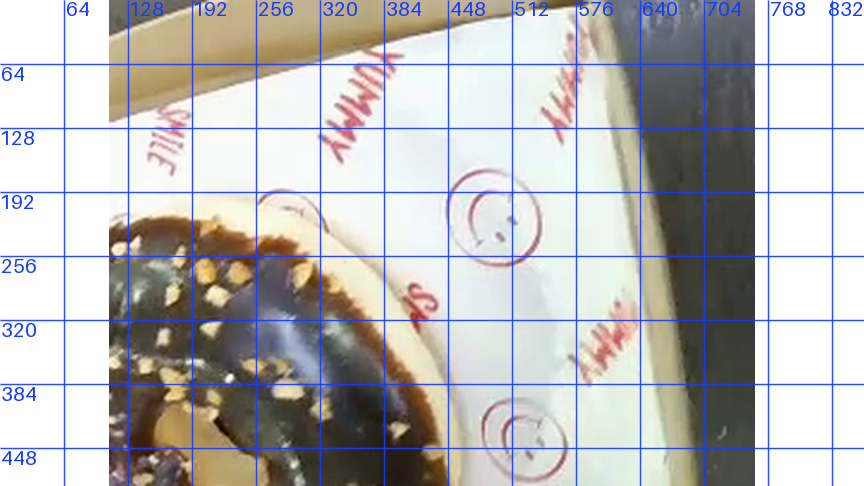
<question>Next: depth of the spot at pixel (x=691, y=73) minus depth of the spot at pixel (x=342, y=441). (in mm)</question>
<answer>182 mm</answer>
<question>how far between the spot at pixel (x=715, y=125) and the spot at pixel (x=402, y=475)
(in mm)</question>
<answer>238 mm</answer>
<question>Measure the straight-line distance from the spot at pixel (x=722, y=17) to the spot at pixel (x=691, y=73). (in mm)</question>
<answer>26 mm</answer>
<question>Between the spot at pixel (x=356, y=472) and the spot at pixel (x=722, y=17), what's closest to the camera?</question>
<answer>the spot at pixel (x=356, y=472)</answer>
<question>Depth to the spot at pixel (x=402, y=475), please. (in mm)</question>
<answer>150 mm</answer>
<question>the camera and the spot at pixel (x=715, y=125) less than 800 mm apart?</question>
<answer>yes</answer>
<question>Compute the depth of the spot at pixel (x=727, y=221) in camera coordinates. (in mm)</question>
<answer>349 mm</answer>
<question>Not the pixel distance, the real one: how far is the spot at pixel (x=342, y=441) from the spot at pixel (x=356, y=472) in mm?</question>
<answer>6 mm</answer>
